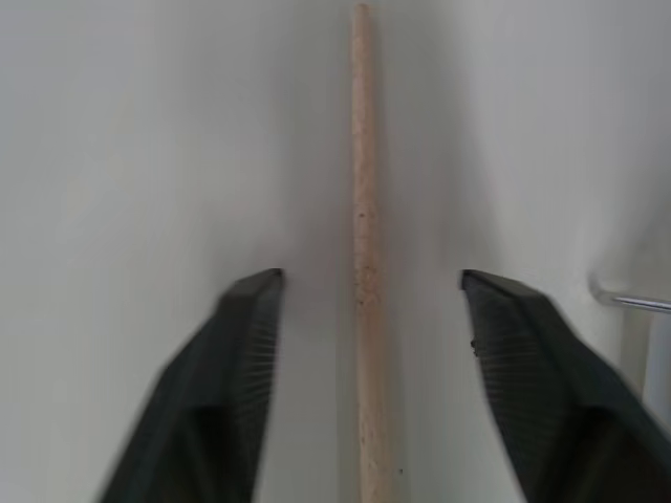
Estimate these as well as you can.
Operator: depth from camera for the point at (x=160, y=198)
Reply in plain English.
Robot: Along the camera's viewing axis, the point at (x=160, y=198) is 10.3 cm out.
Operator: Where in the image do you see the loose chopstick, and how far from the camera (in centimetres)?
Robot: (x=363, y=231), 10.7 cm
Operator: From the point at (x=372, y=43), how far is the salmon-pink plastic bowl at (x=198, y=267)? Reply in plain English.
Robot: I can't spot any salmon-pink plastic bowl.
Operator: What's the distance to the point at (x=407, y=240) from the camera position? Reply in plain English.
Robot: The picture puts the point at (x=407, y=240) at a depth of 11.0 cm.
